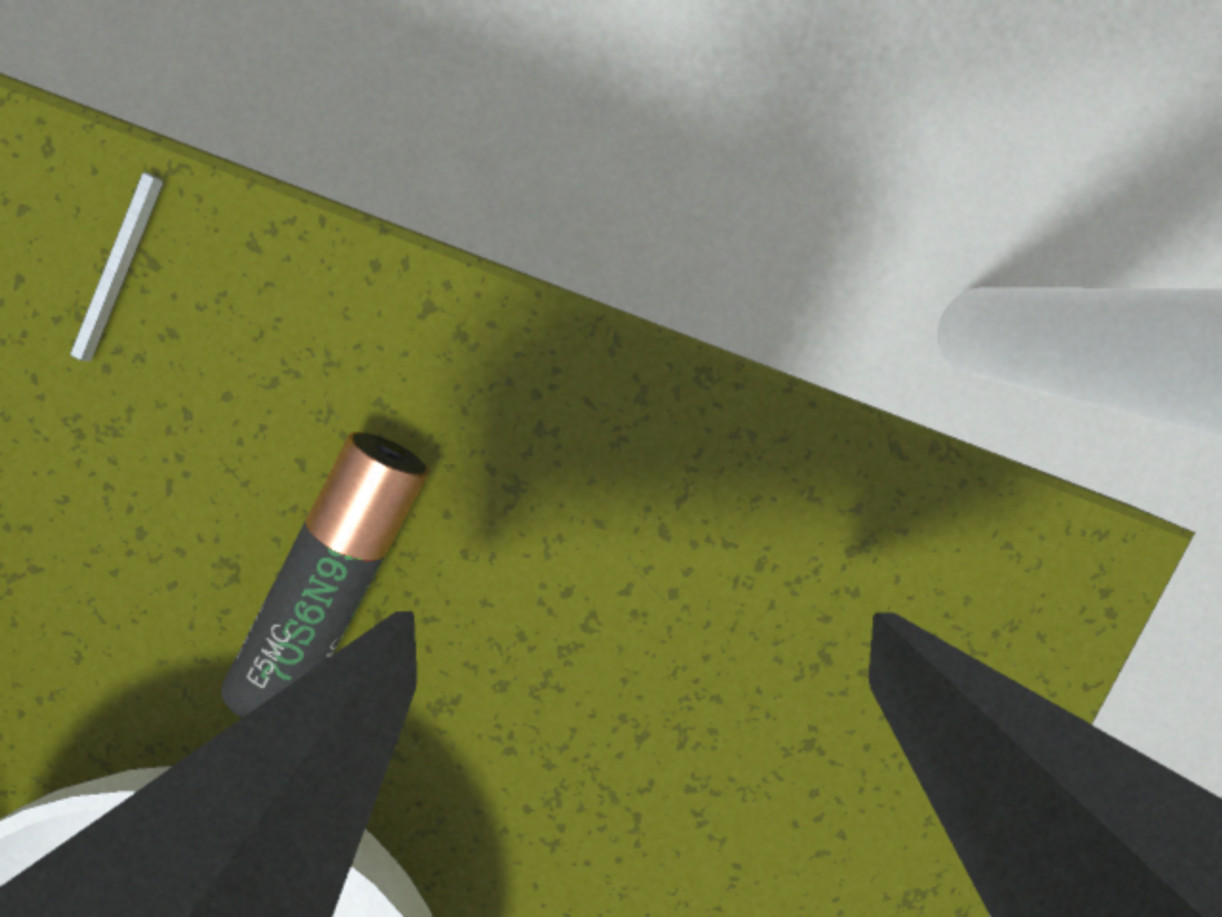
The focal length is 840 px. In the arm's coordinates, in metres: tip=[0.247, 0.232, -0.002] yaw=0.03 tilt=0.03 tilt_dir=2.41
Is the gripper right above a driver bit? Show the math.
Driver bit: pixel (117, 266)
Going straight down, the gripper lands at: (638, 567)
Error right in the picture ≈ -0.109 m
Error up in the picture ≈ 0.066 m
Picture right, in the arm's axes = (cos(yaw), sin(yaw)) = (cos(0.03), sin(0.03)) = (1.000, 0.030)
Picture up, in the arm's axes = (-sin(yaw), cos(yaw)) = (-0.030, 1.000)
Move = error right · picture right + error up · picture up = -0.109 · (1.000, 0.030) + 0.066 · (-0.030, 1.000) = (-0.111, 0.063) m
New position = tip + move = (0.247, 0.232) + (-0.111, 0.063) = (0.136, 0.295) m
Length of the move = √((-0.111)² + 0.063²) = 0.128 m
Lined up (within 0.02 m)? 0.128 ≥ 0.02, so no
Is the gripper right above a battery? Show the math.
Battery: pixel (327, 568)
Going straight down, the gripper lands at: (638, 567)
Error right in the picture ≈ -0.065 m
Error up in the picture ≈ 0.005 m
Picture right, in the arm's axes = (cos(yaw), sin(yaw)) = (cos(0.03), sin(0.03)) = (1.000, 0.030)
Picture up, in the arm's axes = (-sin(yaw), cos(yaw)) = (-0.030, 1.000)
Move = error right · picture right + error up · picture up = -0.065 · (1.000, 0.030) + 0.005 · (-0.030, 1.000) = (-0.065, 0.003) m
New position = tip + move = (0.247, 0.232) + (-0.065, 0.003) = (0.182, 0.235) m
Length of the move = √((-0.065)² + 0.003²) = 0.065 m
Lined up (within 0.02 m)? 0.065 ≥ 0.02, so no
